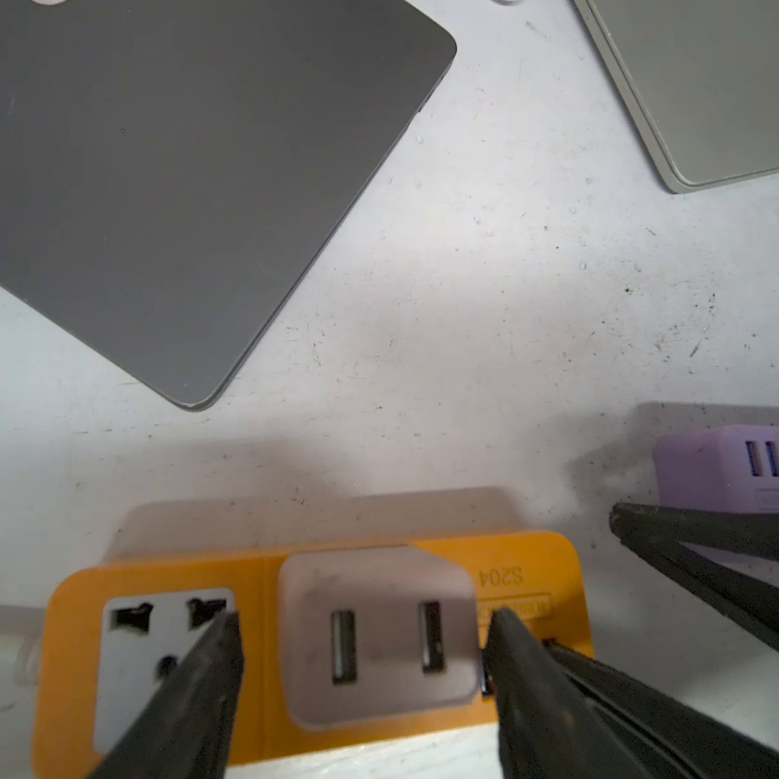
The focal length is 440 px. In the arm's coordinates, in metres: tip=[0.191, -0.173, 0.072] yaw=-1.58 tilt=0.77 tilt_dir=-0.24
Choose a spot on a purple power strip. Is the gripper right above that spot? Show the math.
Purple power strip: at (733, 467)
Going straight down, the gripper lands at: (359, 631)
Error right in the picture ≈ 0.153 m
Error up in the picture ≈ 0.037 m
Picture right, in the arm's axes = (cos(yaw), sin(yaw)) = (cos(-1.58), sin(-1.58)) = (-0.009, -1.000)
Picture up, in the arm's axes = (-sin(yaw), cos(yaw)) = (1.000, -0.009)
Move = error right · picture right + error up · picture up = 0.153 · (-0.009, -1.000) + 0.037 · (1.000, -0.009) = (0.036, -0.153) m
New position = tip + move = (0.191, -0.173) + (0.036, -0.153) = (0.227, -0.326) m
Distance to move = √(0.036² + (-0.153)²) = 0.157 m
Lined up (within 0.02 m)? 0.157 ≥ 0.02, so no
